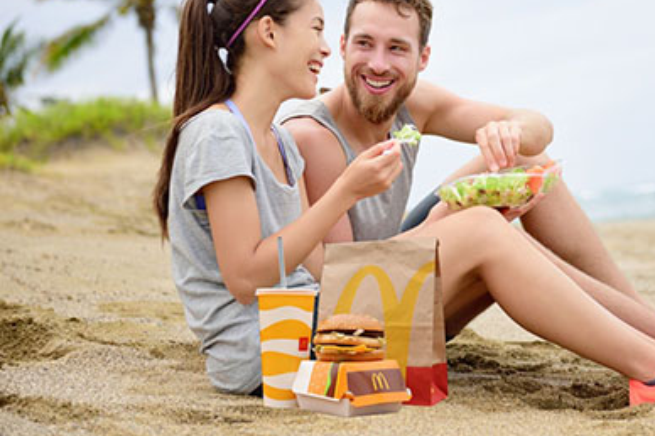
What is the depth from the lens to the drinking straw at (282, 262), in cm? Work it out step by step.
Edges: (280, 236), (283, 288)
True span across the line of sight ≈ 12.8 cm
Span in the image = √((283 - 280)² + (288 - 236)²) = 52 px
Focal length ≈ 840 px
Depth = focal length · true span / span in the image = 840 · 12.8 / 52 = 206.8 cm
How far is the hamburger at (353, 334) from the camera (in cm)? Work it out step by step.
Edges: (313, 338), (384, 338)
True span across the line of sight ≈ 17.1 cm
Span in the image = 384 - 313 = 71 px
Depth = focal length · true span / span in the image = 840 · 17.1 / 71 = 202.3 cm
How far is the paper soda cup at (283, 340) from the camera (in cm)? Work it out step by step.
Edges: (286, 288), (289, 408)
True span across the line of sight ≈ 29.8 cm
Span in the image = √((289 - 286)² + (408 - 288)²) = 120 px
Depth = focal length · true span / span in the image = 840 · 29.8 / 120 = 208.6 cm
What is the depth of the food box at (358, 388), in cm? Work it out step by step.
Edges: (292, 389), (407, 387)
True span across the line of sight ≈ 27.6 cm
Span in the image = √((407 - 292)² + (389 - 387)²) = 115 px
Depth = focal length · true span / span in the image = 840 · 27.6 / 115 = 201.6 cm
